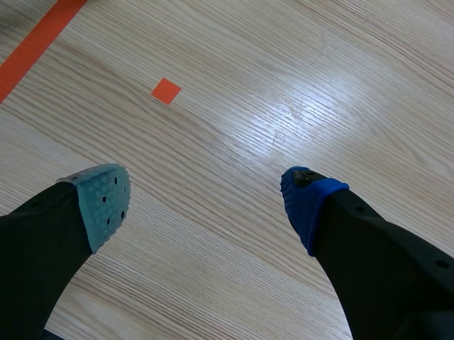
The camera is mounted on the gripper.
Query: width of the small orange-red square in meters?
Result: 0.019 meters
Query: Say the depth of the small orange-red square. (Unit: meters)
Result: 0.254 meters
